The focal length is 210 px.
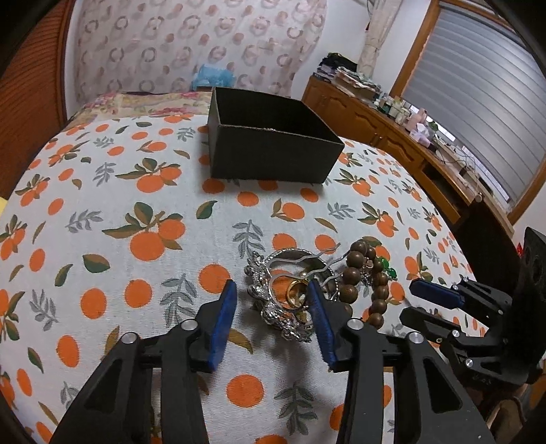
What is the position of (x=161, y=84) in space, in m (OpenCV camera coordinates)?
(-1.010, -1.352, 1.359)

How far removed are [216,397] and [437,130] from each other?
6.105 ft

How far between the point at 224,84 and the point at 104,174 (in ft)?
6.222

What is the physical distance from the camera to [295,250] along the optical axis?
0.153 m

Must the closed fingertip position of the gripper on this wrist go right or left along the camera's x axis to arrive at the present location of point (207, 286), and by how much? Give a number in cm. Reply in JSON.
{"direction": "left", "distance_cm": 4.1}

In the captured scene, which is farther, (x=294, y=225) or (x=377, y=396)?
(x=294, y=225)

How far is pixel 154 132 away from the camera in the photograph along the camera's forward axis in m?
0.213

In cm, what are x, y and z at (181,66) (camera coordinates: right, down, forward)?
(-81.3, -148.5, 130.4)

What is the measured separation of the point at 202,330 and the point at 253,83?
2185mm

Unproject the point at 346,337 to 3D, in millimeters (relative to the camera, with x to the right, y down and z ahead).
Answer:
(30, 43, 74)

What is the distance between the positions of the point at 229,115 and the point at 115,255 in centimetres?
22.3

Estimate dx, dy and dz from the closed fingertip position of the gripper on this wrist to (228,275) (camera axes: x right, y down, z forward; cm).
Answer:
(-2.9, -0.6, 0.7)

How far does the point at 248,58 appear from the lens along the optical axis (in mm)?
1452

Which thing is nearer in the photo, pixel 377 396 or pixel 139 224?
pixel 377 396

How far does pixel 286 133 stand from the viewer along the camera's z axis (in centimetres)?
16.7

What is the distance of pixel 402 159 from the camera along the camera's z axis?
1126mm

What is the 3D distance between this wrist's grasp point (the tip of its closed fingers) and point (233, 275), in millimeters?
28

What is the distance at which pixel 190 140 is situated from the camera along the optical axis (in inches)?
8.66

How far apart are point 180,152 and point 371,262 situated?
0.220 meters

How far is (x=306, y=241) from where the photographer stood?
17.5cm

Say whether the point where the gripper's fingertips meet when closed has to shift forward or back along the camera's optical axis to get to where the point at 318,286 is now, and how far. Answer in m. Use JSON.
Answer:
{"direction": "back", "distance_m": 0.018}

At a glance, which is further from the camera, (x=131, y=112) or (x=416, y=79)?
(x=416, y=79)

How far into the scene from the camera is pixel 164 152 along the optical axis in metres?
0.194

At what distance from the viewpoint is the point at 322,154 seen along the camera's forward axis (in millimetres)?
197

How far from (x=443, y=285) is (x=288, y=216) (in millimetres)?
226

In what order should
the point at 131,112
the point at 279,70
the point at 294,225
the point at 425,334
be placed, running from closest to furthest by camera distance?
the point at 425,334 → the point at 294,225 → the point at 131,112 → the point at 279,70

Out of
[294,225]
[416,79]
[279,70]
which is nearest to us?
[294,225]
